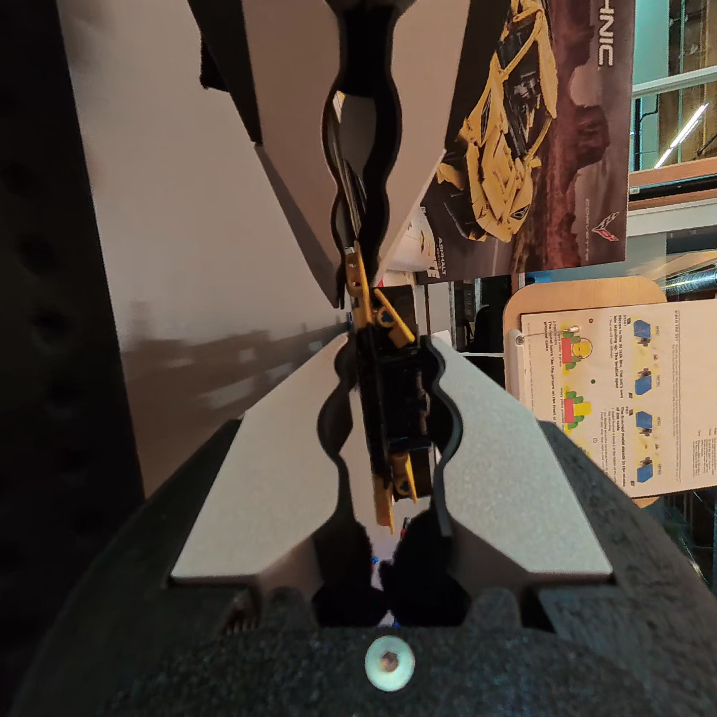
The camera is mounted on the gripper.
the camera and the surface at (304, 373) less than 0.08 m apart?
no
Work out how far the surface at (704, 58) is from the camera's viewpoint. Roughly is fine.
3.46 m
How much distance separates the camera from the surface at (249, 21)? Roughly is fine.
0.11 m
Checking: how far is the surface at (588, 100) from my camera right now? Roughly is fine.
0.45 m
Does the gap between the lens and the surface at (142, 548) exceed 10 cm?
no
